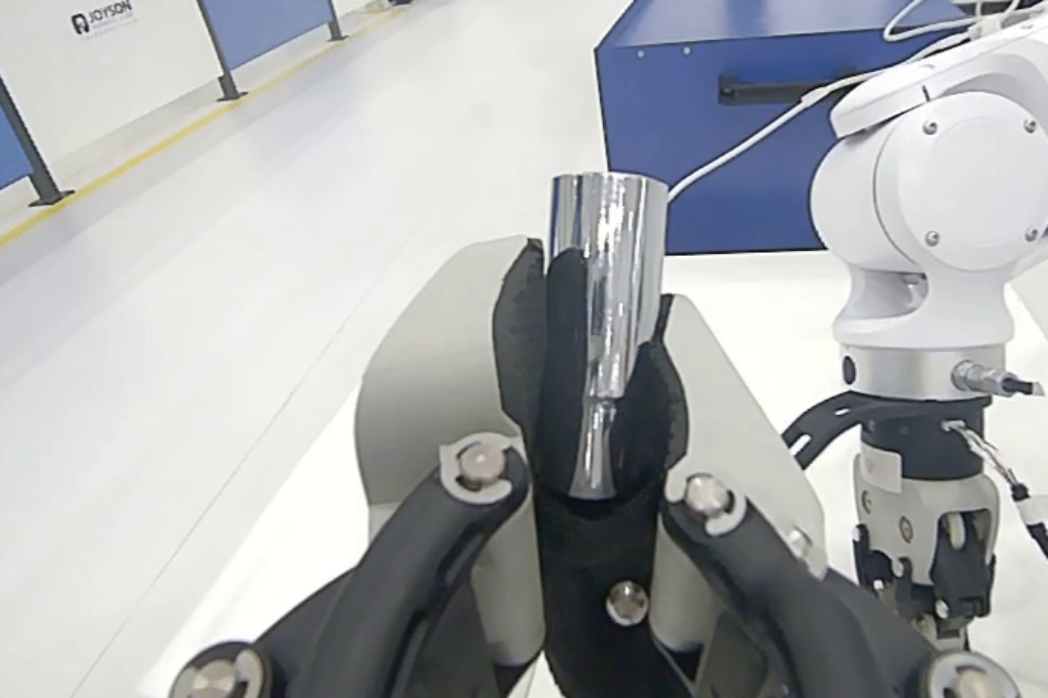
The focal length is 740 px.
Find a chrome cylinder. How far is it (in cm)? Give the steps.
Location: (602, 216)
Opposite edges: (593, 497), (611, 173)
Apparent span = sqrt((611 - 593)**2 + (497 - 173)**2) = 324 px
Actual span ~ 5.3 cm
Depth = focal length * actual span / apparent span = 740 * 5.3 / 324 = 12.1 cm
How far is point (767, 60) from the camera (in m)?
0.759
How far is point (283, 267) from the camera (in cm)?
232.4
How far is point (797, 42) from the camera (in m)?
0.744
